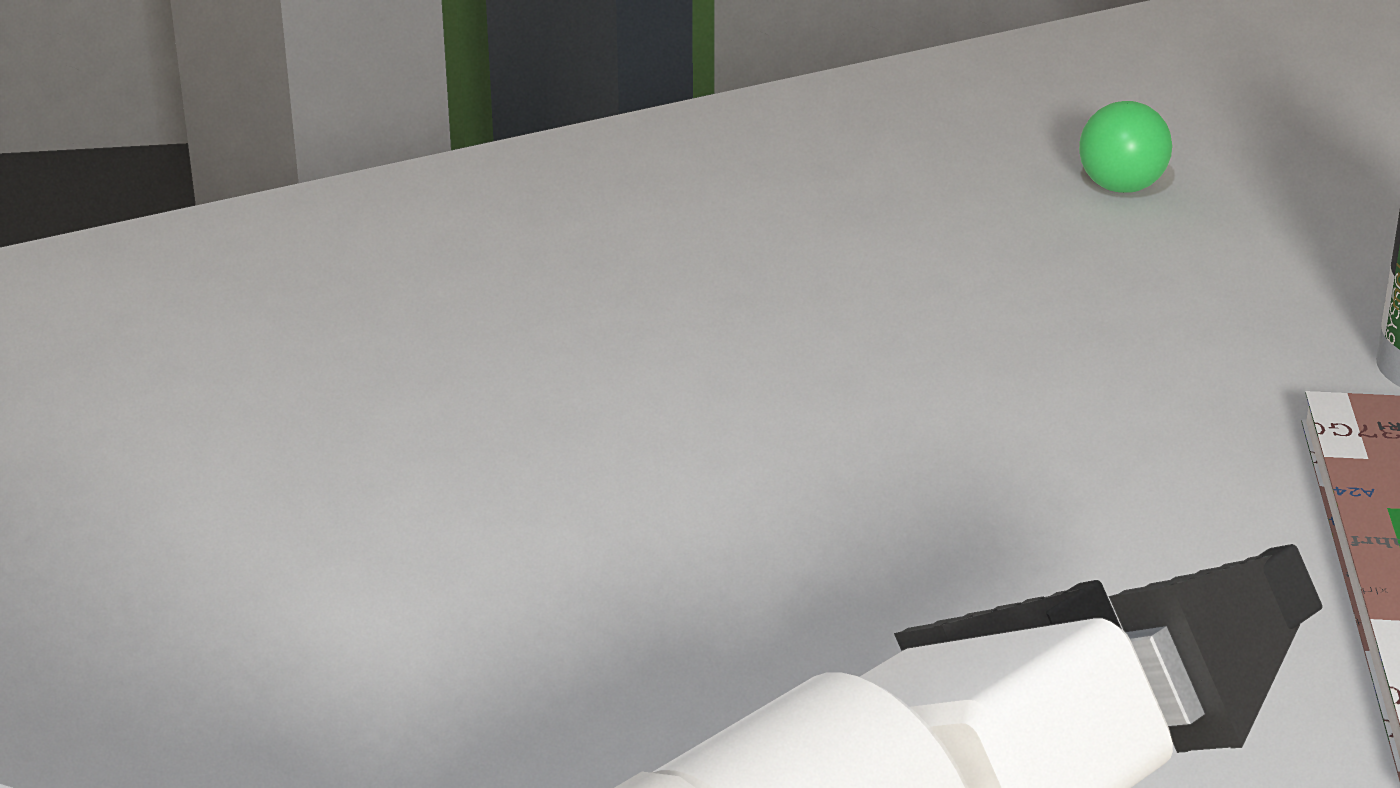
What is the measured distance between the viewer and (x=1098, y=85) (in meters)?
1.150

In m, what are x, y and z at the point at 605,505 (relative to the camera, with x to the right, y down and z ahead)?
(-0.034, 0.040, 0.770)

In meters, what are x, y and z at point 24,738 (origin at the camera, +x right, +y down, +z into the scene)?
(-0.203, 0.104, 0.652)

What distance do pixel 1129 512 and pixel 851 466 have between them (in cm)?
10.2

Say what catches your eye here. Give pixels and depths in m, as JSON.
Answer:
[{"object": "ball", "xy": [1125, 146], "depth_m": 0.993}]

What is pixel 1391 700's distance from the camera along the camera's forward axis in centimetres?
65.2

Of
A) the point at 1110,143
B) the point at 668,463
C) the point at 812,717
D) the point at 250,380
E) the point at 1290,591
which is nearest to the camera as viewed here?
the point at 812,717

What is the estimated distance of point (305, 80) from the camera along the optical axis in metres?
2.242

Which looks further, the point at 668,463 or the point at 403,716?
the point at 668,463

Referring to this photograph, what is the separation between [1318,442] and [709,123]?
41.2cm

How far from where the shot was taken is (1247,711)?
1.577 ft

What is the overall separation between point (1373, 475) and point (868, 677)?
308 mm

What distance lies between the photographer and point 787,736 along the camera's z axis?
45.7 cm

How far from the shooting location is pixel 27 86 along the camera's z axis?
346.8 cm

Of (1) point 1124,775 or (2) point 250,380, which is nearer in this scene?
(1) point 1124,775

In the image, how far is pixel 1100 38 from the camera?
1.218 metres

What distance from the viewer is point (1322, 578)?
72.6 cm

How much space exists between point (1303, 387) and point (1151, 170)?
185mm
